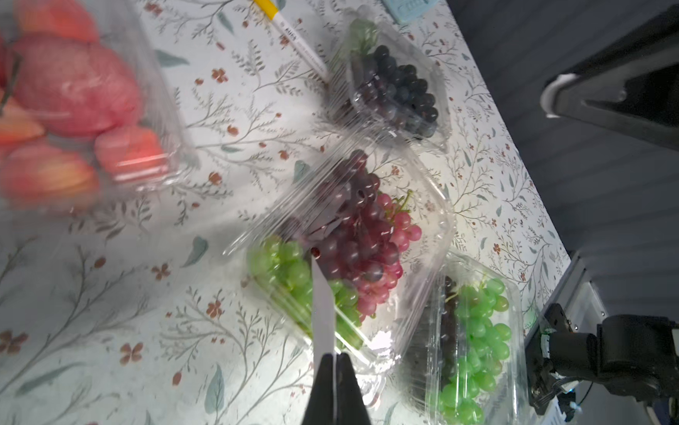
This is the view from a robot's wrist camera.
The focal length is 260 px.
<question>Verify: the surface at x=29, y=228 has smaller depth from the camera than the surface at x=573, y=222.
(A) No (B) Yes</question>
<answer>B</answer>
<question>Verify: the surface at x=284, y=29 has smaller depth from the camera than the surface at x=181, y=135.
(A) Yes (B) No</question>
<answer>B</answer>
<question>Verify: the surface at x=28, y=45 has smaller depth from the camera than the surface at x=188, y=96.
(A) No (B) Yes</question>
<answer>B</answer>
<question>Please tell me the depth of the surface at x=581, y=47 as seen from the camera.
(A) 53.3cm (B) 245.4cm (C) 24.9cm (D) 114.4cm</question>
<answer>A</answer>
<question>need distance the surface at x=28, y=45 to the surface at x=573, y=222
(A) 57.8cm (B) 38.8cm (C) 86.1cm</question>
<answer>C</answer>
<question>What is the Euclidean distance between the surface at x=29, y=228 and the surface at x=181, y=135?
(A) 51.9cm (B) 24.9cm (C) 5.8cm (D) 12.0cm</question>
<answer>D</answer>
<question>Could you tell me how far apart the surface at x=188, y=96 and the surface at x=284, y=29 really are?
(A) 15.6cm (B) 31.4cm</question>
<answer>A</answer>
